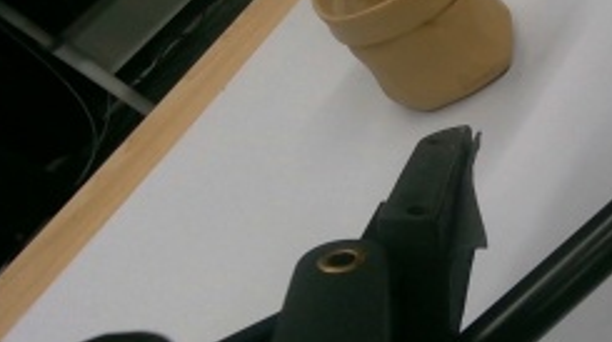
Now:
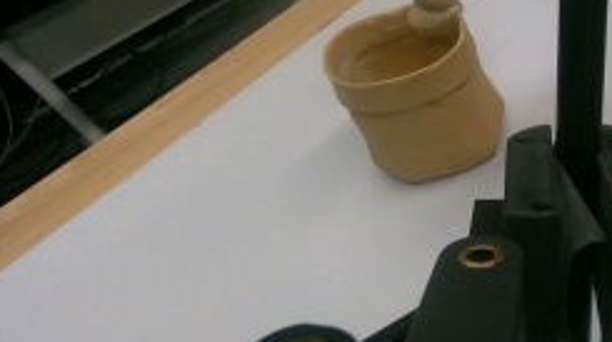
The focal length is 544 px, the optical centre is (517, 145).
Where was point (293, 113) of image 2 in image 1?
[308, 62]
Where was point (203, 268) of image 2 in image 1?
[248, 223]
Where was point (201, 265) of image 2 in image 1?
[245, 221]
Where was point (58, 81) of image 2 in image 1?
[120, 74]
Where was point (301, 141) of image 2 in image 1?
[319, 87]
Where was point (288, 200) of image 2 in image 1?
[315, 148]
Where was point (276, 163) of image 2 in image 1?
[299, 113]
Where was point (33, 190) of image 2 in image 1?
[97, 175]
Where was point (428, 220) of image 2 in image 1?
hidden
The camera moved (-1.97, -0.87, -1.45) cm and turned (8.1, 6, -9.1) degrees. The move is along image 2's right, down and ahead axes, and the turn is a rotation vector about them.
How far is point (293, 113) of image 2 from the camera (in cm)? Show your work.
Match in image 1: (308, 62)
Lens distortion: small
Without the rotation = (308, 62) rotated by (-8.1, -6, 9.1) degrees = (254, 100)
Disparity in x = 254 − 293 = -39 px
Pixels from centre = 254 − 517 = -263 px
Depth = (focal length × move right − pixels from centre × move ahead) ÷ disparity = (544 × (-1.97) − (-263) × (-1.45)) ÷ (-39) = (-1071.68 − 381.35) ÷ (-39) = -1453.03 ÷ (-39) = 37.3 cm
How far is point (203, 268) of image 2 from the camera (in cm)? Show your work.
Match in image 1: (248, 223)
Lens distortion: small
Without the rotation = (248, 223) rotated by (-8.1, -6, 9.1) degrees = (148, 258)
Disparity in x = 148 − 203 = -55 px
Pixels from centre = 148 − 517 = -369 px
Depth = (focal length × move right − pixels from centre × move ahead) ÷ disparity = (544 × (-1.97) − (-369) × (-1.45)) ÷ (-55) = (-1071.68 − 535.05) ÷ (-55) = -1606.73 ÷ (-55) = 29.2 cm
